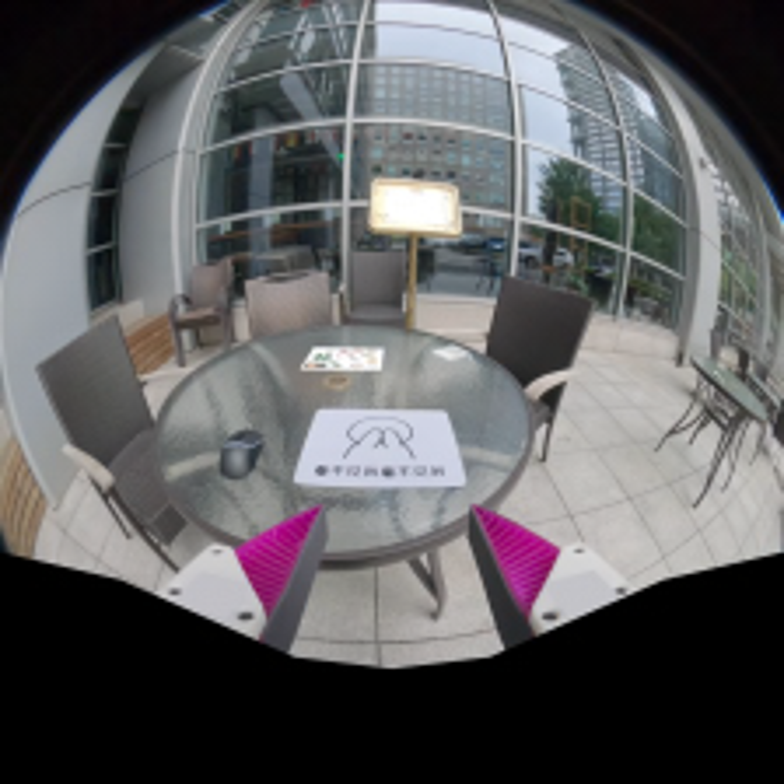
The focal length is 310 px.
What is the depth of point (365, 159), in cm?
241.1
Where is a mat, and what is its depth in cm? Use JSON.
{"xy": [379, 442], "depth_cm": 53.2}
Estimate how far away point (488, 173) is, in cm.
245.9
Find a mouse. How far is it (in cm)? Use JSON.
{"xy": [239, 456], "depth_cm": 44.4}
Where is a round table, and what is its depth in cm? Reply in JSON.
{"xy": [474, 393], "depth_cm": 69.5}
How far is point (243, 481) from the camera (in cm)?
43.2
